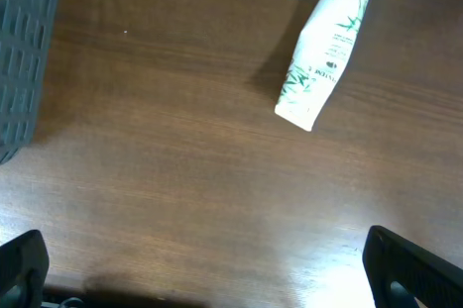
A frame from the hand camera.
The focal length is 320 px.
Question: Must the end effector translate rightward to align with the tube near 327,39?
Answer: Yes.

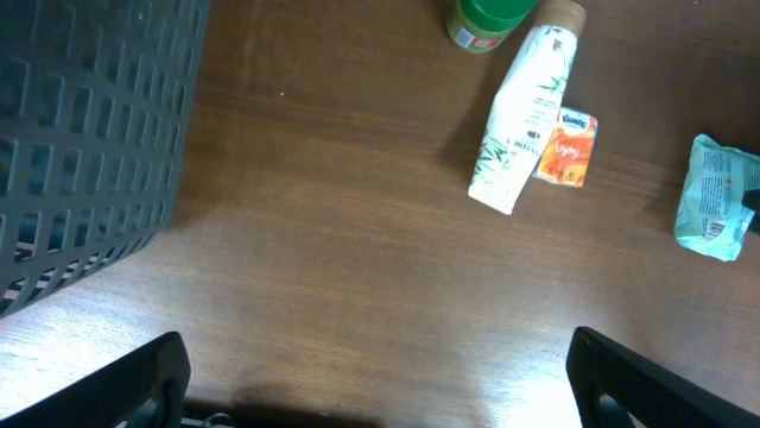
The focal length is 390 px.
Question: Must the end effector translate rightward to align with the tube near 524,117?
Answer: Yes.

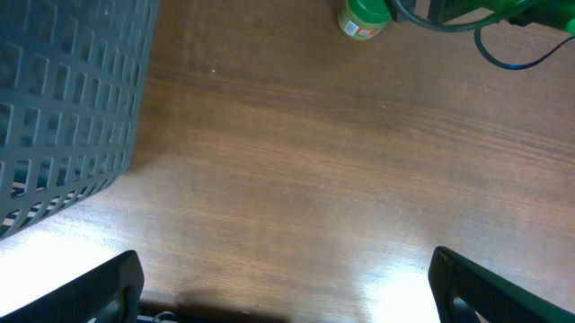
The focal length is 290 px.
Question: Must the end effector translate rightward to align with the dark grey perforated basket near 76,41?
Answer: No.

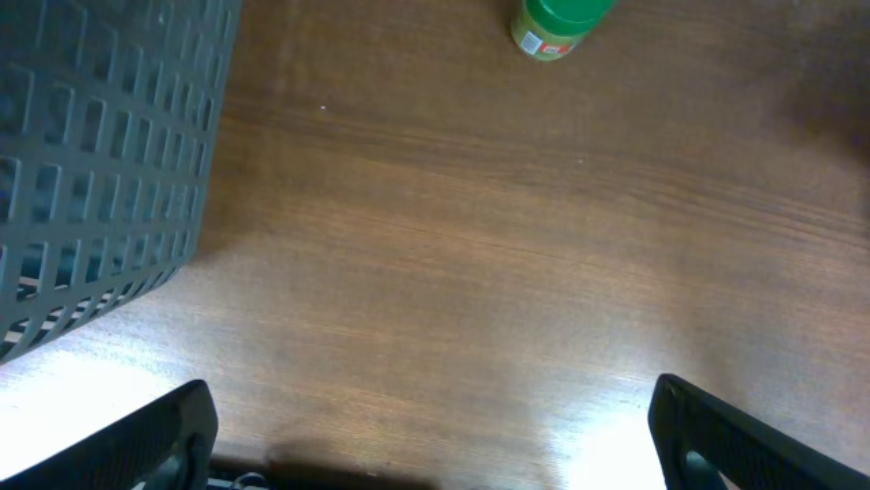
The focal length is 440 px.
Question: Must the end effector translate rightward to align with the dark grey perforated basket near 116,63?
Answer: No.

